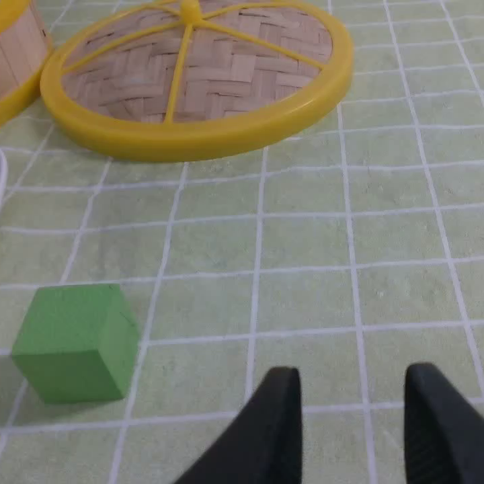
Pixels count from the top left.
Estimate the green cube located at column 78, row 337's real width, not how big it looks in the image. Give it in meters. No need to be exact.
around 0.05 meters
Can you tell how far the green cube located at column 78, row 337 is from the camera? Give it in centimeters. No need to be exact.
around 24 centimeters
